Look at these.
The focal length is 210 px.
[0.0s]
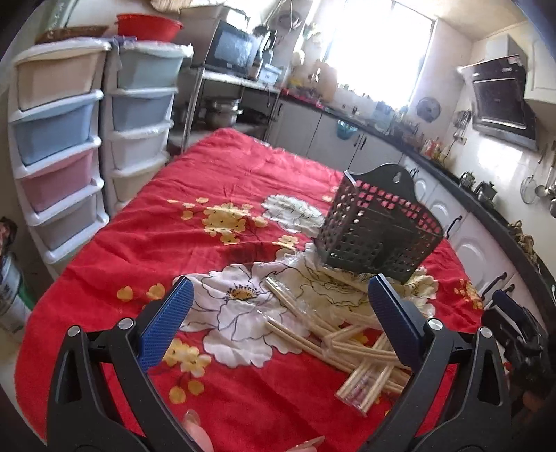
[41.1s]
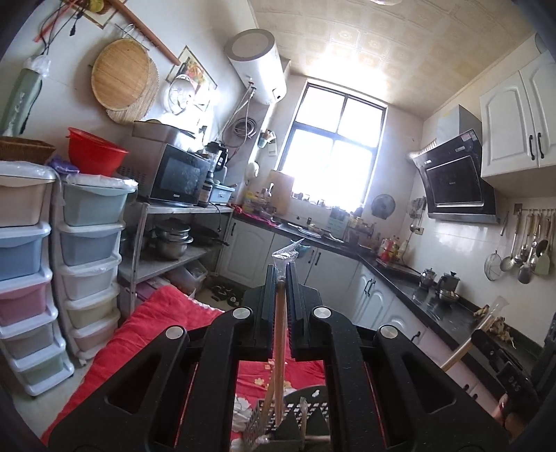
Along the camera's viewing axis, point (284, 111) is 245cm out.
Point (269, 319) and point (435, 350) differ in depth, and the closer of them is point (269, 319).
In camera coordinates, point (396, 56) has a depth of 137cm.
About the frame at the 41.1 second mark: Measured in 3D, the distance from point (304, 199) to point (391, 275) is 144cm.
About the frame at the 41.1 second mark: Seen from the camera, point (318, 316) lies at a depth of 7cm.
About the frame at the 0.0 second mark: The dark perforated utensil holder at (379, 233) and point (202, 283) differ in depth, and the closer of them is point (202, 283).
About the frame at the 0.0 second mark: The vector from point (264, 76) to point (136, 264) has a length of 168cm.
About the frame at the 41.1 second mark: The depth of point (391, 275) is 128cm.
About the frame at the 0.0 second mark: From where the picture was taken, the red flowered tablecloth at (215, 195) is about 35cm away.
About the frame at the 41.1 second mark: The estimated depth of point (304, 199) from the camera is 248cm.
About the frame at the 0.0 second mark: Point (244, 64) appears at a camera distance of 95cm.
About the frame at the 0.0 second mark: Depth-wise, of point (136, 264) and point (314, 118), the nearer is point (136, 264).
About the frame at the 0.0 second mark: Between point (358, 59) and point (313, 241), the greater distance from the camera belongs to point (358, 59).
